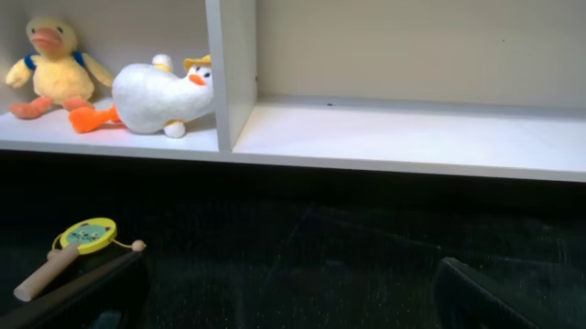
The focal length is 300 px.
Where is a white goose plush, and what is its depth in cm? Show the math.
Pixel: (165, 96)
Edge pixels: (140, 132), (142, 64)
Apparent span = √((142 - 140)² + (132 - 64)²) = 68 px
True span ≈ 7.3 cm
Depth = focal length · true span / apparent span = 300 · 7.3 / 68 = 32.2 cm
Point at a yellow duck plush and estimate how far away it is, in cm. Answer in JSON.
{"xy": [50, 68], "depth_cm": 37.8}
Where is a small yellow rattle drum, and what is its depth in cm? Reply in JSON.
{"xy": [79, 242], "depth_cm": 29.6}
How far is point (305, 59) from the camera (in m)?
0.446
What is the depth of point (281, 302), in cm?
26.4
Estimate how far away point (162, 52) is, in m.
0.424
